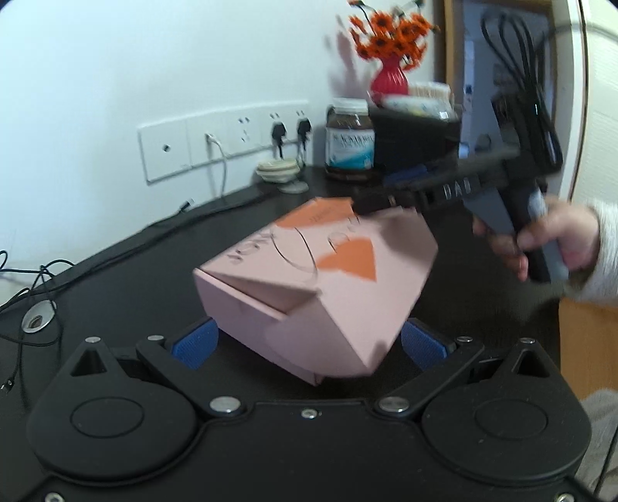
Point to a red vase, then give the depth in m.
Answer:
[390, 77], 0.669 m

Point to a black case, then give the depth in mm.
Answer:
(413, 135), 544 mm

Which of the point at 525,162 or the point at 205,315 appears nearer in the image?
the point at 525,162

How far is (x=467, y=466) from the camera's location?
1.40 inches

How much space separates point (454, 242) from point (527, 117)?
0.788 feet

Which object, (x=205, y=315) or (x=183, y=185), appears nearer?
(x=205, y=315)

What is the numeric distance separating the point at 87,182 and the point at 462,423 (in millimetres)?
476

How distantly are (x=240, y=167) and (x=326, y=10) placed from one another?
1.676 feet

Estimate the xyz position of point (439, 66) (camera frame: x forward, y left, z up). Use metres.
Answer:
(1.306, -0.762, 1.074)

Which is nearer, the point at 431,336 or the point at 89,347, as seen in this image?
the point at 89,347

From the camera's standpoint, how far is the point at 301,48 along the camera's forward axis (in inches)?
22.27

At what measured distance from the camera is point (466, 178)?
0.564ft

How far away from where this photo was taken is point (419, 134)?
53.5 cm

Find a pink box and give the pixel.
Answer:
(309, 270)

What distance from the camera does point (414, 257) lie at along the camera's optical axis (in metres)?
0.21

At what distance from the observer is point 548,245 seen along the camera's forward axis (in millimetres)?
192

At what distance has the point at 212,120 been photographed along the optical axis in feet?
1.52

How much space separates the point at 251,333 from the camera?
0.20 meters

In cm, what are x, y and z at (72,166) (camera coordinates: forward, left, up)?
(29.8, 34.0, 12.2)

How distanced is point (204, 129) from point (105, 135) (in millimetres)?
181
